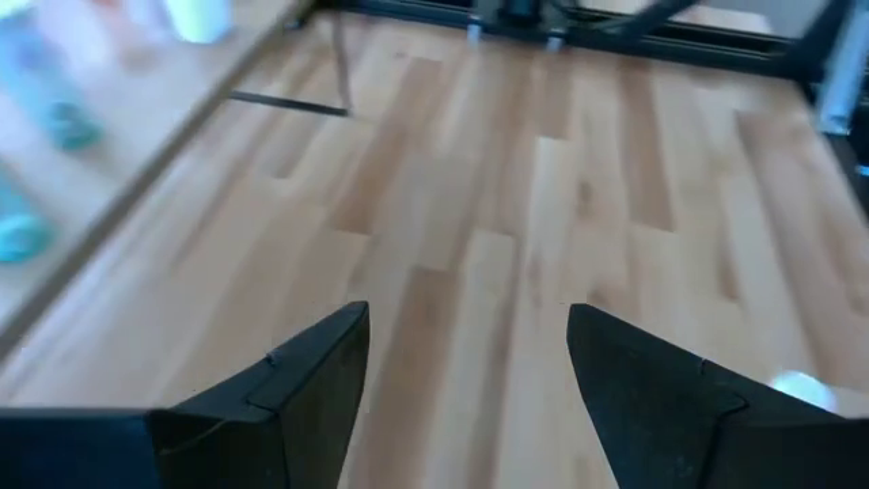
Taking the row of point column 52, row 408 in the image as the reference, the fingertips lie above it.
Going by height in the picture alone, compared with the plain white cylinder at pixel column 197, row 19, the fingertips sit lower.
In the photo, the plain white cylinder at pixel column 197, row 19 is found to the left of the gripper.
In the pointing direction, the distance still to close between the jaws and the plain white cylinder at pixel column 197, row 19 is 8 inches.
